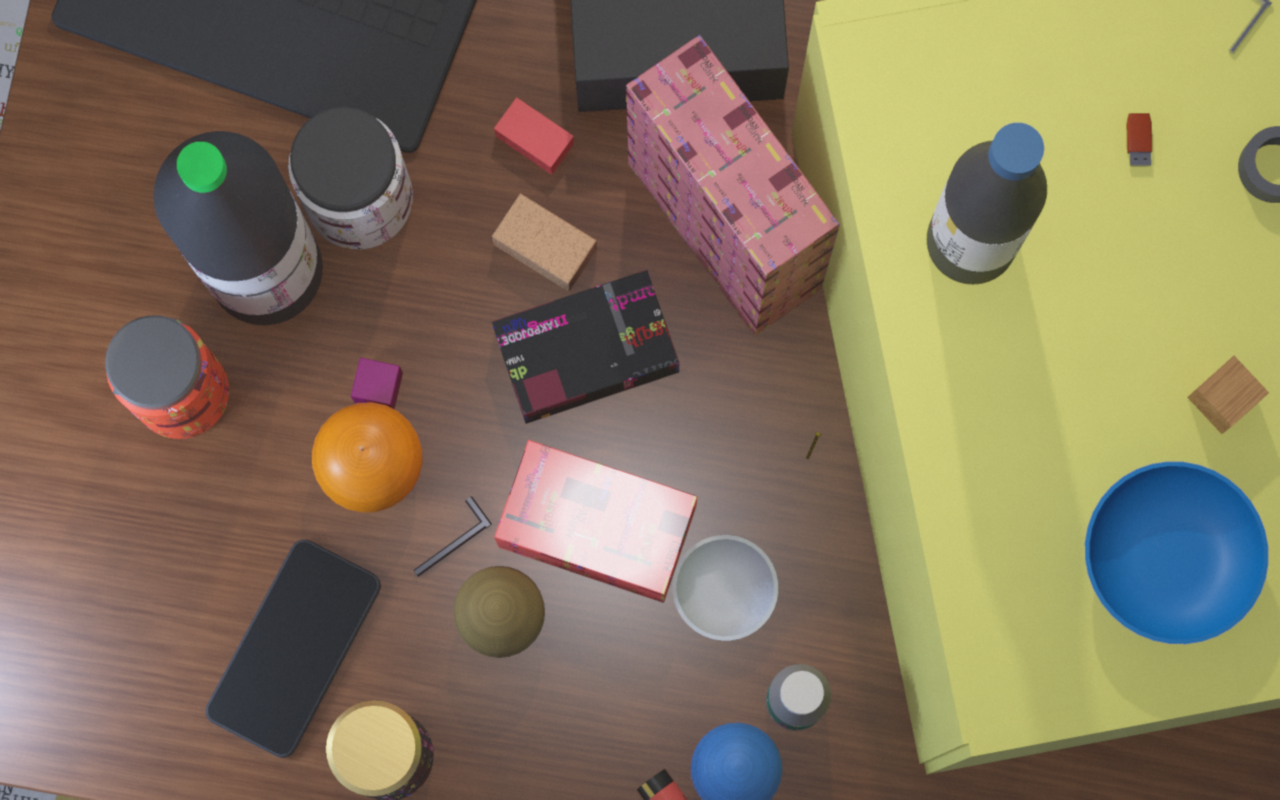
Q1. camera to the ball seen at (499, 611) distance pls
[A] 200 centimetres
[B] 135 centimetres
A1. [A]

Q2. Depth estimate for the bottle seen at (989, 206), please.
[A] 108 centimetres
[B] 252 centimetres
[C] 165 centimetres
A2. [C]

Q3. Tell me how far it is between the bowl seen at (725, 587) and pixel (533, 407).
[A] 20 centimetres
[B] 32 centimetres
A3. [A]

Q4. Please report how much more distance separates the camera from pixel (16, 6) than from pixel (509, 330).
[A] 148 centimetres
[B] 93 centimetres
A4. [B]

Q5. what is distance between pixel (16, 6) and the box seen at (728, 185)
[A] 134 centimetres
[B] 78 centimetres
A5. [A]

Q6. Depth reading at the box seen at (728, 185)?
[A] 190 centimetres
[B] 91 centimetres
[C] 397 centimetres
A6. [A]

